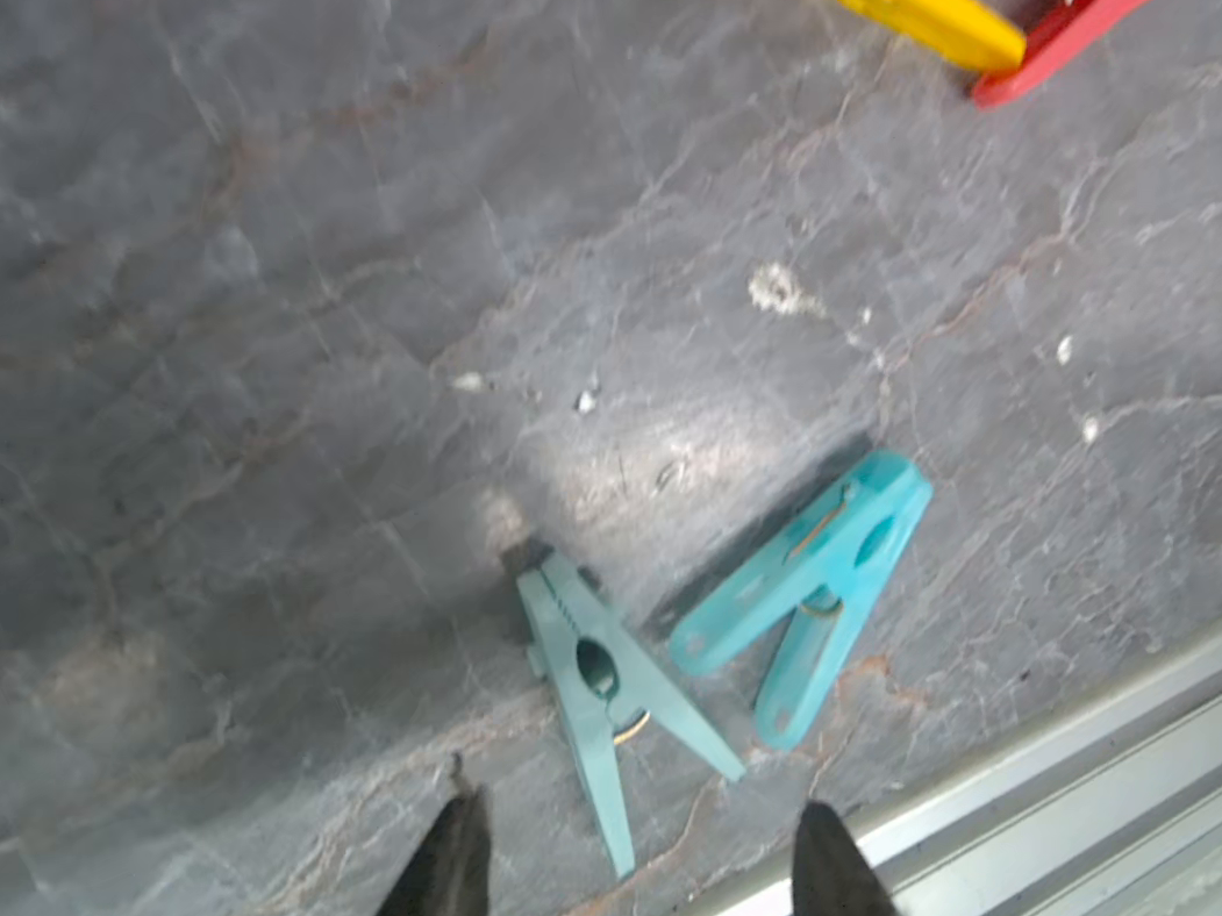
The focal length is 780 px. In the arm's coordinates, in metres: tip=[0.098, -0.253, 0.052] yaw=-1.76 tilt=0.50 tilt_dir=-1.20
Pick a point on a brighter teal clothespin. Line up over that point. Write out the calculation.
Brighter teal clothespin: at (815, 571)
Spot straight below the gripper: (549, 693)
Offset right in the picture ≈ 0.050 m
Offset up in the picture ≈ 0.012 m
Picture right, in the arm's axes = (cos(yaw), sin(yaw)) = (cos(-1.76), sin(-1.76)) = (-0.188, -0.982)
Picture up, in the arm's axes = (-sin(yaw), cos(yaw)) = (0.982, -0.188)
Move = offset right · picture right + offset up · picture up = 0.050 · (-0.188, -0.982) + 0.012 · (0.982, -0.188) = (0.002, -0.051) m
Target = tip + move = (0.098, -0.253) + (0.002, -0.051) = (0.100, -0.304) m
Distance to move = √(0.002² + (-0.051)²) = 0.051 m
Already lined up (within 0.02 m)? 0.051 ≥ 0.02, so no
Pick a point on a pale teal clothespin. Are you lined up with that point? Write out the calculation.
Pale teal clothespin: at (604, 670)
Spot straight below the gripper: (549, 693)
Offset right in the picture ≈ 0.010 m
Offset up in the picture ≈ 0.000 m
Picture right, in the arm's axes = (cos(yaw), sin(yaw)) = (cos(-1.76), sin(-1.76)) = (-0.188, -0.982)
Picture up, in the arm's axes = (-sin(yaw), cos(yaw)) = (0.982, -0.188)
Move = offset right · picture right + offset up · picture up = 0.010 · (-0.188, -0.982) + 0.000 · (0.982, -0.188) = (-0.002, -0.010) m
Target = tip + move = (0.098, -0.253) + (-0.002, -0.010) = (0.096, -0.263) m
Distance to move = √((-0.002)² + (-0.010)²) = 0.010 m
Lined up (within 0.02 m)? 0.010 < 0.02, so yes
